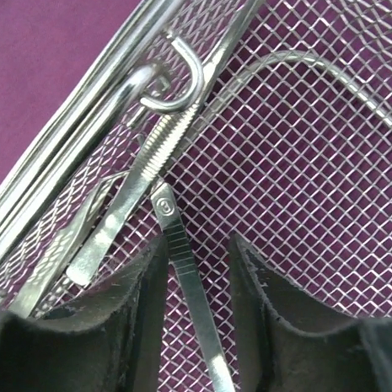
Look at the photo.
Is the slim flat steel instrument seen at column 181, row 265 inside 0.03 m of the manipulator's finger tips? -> yes
